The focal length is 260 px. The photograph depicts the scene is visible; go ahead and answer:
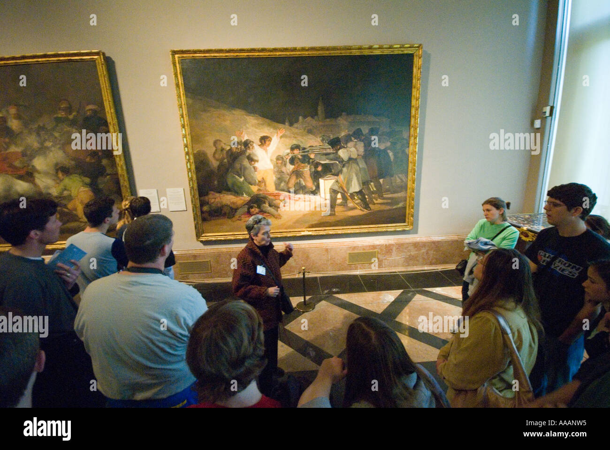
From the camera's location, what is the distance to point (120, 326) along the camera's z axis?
1371 millimetres

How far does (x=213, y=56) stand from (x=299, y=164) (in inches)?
90.2

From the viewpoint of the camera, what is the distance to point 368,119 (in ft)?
15.9

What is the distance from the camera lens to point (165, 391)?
1.49 m

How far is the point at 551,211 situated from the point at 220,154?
15.3 ft

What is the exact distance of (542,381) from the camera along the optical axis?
1.87m

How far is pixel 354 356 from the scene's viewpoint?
120 centimetres

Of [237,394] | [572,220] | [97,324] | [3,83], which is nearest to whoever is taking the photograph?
[237,394]

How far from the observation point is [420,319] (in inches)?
156

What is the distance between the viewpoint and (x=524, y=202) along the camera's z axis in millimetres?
5457

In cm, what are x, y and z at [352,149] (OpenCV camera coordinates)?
(90, -142, 496)

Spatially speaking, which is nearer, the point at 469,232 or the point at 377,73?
the point at 377,73

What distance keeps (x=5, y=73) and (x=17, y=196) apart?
6.71ft

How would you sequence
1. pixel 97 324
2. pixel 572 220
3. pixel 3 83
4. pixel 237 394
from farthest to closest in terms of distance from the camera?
pixel 3 83
pixel 572 220
pixel 97 324
pixel 237 394

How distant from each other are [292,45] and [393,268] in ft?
15.5

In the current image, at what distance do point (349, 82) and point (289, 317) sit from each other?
4.19 m

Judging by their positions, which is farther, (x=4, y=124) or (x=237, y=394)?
(x=4, y=124)

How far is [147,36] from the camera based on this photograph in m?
4.41

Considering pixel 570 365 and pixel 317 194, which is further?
pixel 317 194

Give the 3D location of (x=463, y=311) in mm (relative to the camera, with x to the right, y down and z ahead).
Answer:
(1086, 589, 1796)

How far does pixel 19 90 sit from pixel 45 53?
0.79 metres

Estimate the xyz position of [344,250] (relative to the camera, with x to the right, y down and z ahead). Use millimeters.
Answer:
(823, 521, 5449)

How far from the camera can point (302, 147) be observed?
490 cm
